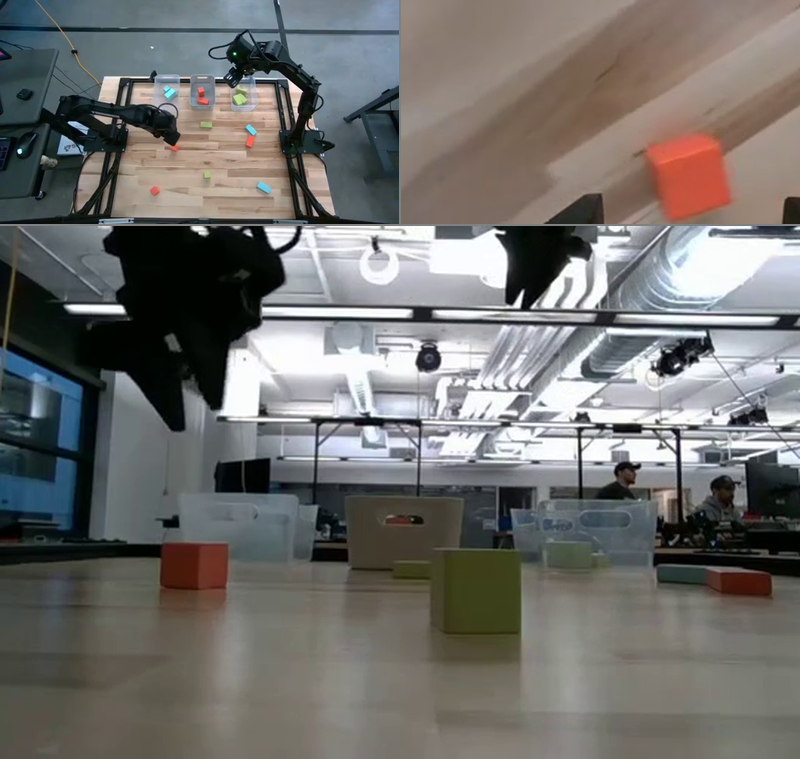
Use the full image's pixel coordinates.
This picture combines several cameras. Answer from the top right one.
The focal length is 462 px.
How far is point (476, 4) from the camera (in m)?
0.19
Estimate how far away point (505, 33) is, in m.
0.20
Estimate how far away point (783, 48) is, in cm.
22.9
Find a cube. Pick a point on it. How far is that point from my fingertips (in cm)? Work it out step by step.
Where the fingertips would meet: at (708, 221), depth ≈ 11.0 cm
Cube: at (687, 173), depth ≈ 20.0 cm
Ahead = object depth − fingertip depth = 20.0 − 11.0 = 9.0 cm
Right of the fingertips ≈ -0.1 cm
Down from the fingertips ≈ -0.5 cm
Distance = √(ahead² + right² + down²) = √(9.0² + (-0.1)² + (-0.5)²) = 9.0 cm
